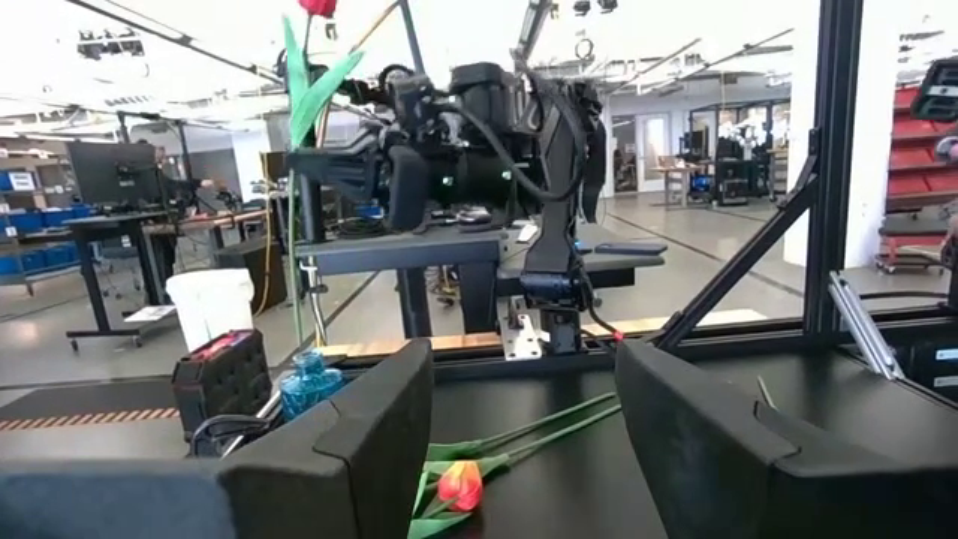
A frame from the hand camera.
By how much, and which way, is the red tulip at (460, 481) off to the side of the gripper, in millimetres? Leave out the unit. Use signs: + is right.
-30
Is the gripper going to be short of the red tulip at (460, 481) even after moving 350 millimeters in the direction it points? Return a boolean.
false
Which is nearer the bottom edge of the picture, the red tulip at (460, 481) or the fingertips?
the red tulip at (460, 481)
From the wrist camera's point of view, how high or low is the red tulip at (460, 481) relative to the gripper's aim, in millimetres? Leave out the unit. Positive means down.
238
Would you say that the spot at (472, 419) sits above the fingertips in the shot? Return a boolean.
false
